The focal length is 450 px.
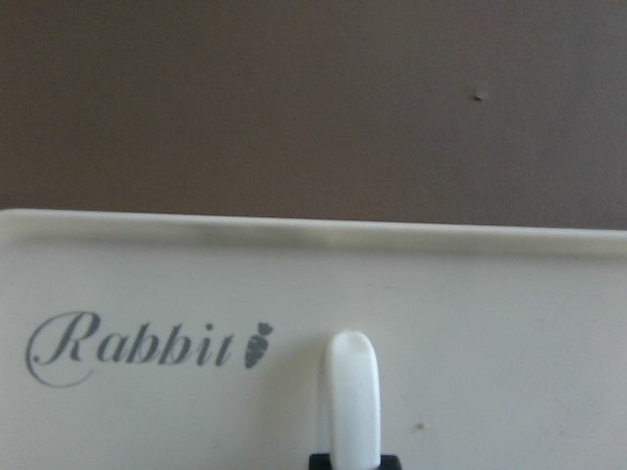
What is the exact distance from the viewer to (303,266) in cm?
16.1

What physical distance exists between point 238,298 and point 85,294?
0.179 ft

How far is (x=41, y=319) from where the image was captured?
0.531 ft

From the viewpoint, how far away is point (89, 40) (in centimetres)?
16.2

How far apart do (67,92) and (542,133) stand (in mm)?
171

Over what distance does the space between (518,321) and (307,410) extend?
3.23 inches

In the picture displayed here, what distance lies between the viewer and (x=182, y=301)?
0.531 ft

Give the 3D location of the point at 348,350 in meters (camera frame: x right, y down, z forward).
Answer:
(0.011, 0.038, 0.149)

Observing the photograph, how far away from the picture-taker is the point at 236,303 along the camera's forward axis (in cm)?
16.2

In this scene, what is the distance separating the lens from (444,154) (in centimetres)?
16.3

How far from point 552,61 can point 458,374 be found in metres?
0.12

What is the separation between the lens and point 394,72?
16.2cm

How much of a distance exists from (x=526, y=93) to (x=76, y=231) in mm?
166

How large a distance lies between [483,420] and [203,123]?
0.15m

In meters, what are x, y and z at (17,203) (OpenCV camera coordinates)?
(-0.108, -0.011, 0.164)

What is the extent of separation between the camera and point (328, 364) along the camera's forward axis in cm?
14.9

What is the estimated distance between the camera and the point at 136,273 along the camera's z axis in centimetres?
16.2

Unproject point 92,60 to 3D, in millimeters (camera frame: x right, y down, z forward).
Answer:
(-80, -62, 162)
